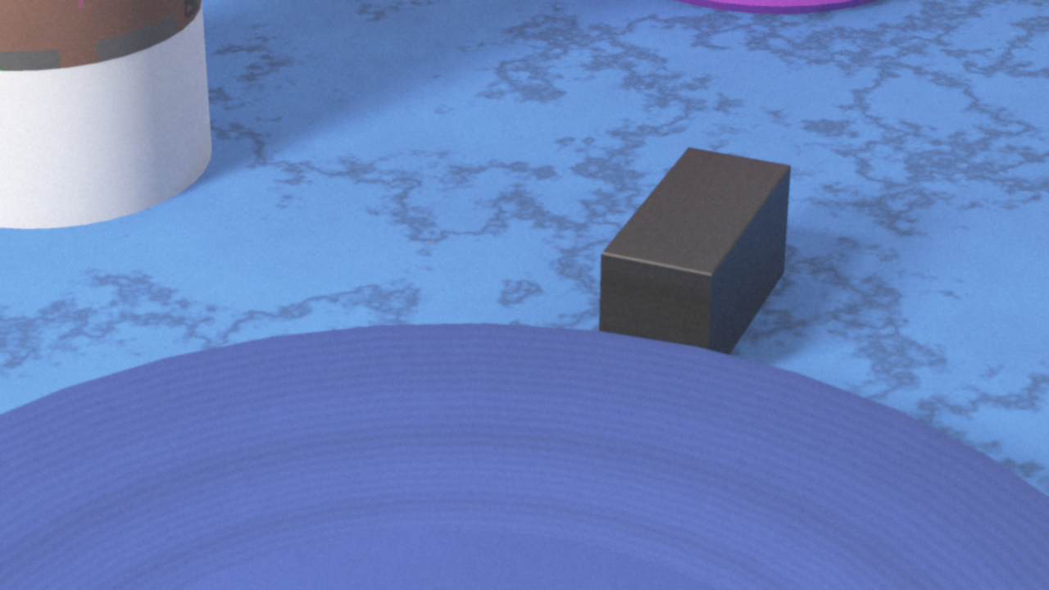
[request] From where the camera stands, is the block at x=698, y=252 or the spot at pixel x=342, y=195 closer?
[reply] block at x=698, y=252
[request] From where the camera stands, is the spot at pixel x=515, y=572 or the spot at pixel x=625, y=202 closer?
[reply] spot at pixel x=515, y=572
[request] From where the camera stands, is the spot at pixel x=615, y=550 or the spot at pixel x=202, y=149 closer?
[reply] spot at pixel x=615, y=550
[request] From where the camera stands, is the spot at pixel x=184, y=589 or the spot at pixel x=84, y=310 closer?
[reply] spot at pixel x=184, y=589
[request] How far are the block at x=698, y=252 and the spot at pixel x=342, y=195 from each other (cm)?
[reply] 11.6
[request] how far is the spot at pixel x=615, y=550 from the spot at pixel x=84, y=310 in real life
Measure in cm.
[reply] 14.8
